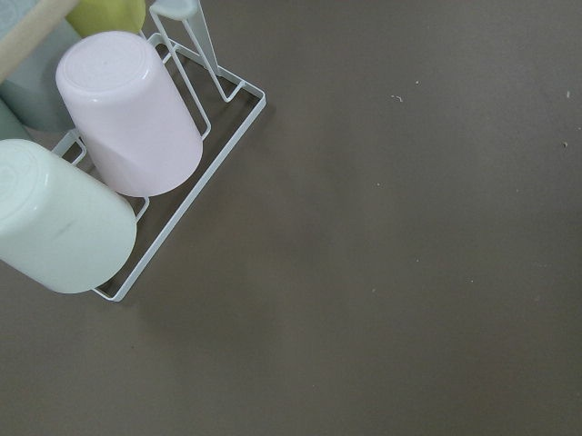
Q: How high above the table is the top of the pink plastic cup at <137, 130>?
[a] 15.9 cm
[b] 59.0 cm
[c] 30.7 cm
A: a
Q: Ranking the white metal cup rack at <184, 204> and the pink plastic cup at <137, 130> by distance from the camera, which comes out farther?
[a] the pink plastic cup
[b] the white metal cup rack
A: b
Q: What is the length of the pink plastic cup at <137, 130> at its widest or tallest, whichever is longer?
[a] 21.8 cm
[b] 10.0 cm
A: b
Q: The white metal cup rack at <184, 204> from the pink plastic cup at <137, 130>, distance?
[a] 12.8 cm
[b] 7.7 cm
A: a
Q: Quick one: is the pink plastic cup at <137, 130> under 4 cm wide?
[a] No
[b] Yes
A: a
